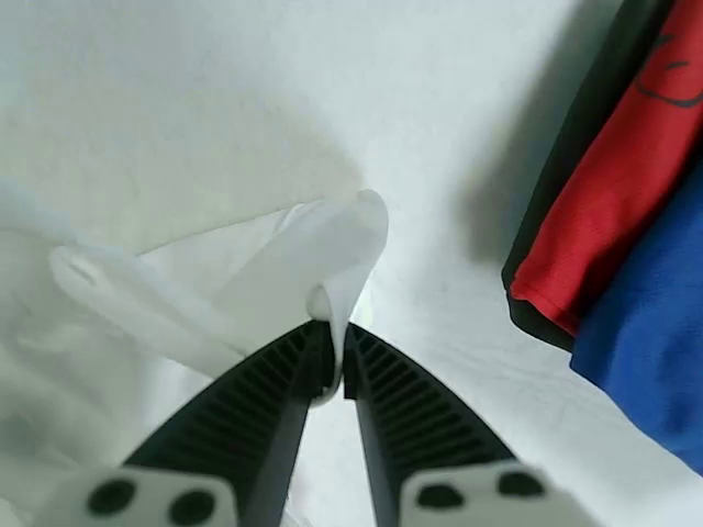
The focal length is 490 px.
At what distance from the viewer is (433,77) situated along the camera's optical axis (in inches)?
8.40

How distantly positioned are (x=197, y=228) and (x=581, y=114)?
0.17m

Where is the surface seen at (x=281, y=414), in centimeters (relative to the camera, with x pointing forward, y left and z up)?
(7.6, 1.2, -2.3)

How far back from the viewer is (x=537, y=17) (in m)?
0.21

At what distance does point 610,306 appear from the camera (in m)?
0.17

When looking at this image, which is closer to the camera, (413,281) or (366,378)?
(366,378)

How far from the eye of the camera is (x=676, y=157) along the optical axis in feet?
0.56

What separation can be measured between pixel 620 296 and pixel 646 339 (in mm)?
16

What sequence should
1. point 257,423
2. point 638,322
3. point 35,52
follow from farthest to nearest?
point 35,52 → point 638,322 → point 257,423

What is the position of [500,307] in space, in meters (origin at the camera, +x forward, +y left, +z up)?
(0.234, -0.066, -0.021)

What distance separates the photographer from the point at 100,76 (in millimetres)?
211

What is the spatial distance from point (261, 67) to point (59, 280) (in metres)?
0.12

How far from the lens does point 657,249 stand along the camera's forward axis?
0.17 meters

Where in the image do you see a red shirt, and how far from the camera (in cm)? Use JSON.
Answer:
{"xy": [615, 198], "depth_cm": 17.5}

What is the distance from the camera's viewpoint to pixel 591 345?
173 millimetres

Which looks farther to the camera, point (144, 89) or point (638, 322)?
point (144, 89)

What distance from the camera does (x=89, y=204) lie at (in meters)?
0.22

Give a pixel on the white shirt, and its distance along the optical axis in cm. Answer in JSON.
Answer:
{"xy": [298, 265], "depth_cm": 16.8}

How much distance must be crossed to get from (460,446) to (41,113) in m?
0.23
